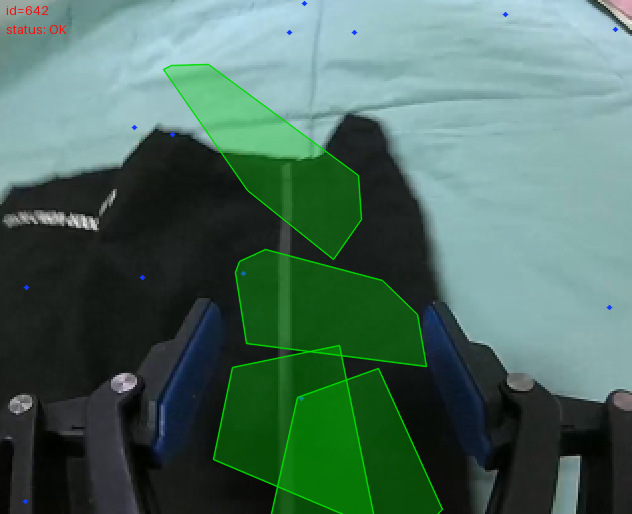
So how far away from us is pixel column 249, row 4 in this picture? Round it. 55 cm
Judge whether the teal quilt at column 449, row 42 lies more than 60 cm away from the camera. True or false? false
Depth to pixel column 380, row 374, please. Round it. 18 cm
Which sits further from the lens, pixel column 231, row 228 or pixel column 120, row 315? pixel column 231, row 228
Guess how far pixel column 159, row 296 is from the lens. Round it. 20 cm
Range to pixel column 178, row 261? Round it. 21 cm
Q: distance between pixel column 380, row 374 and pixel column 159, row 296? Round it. 12 cm
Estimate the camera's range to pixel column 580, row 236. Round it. 22 cm
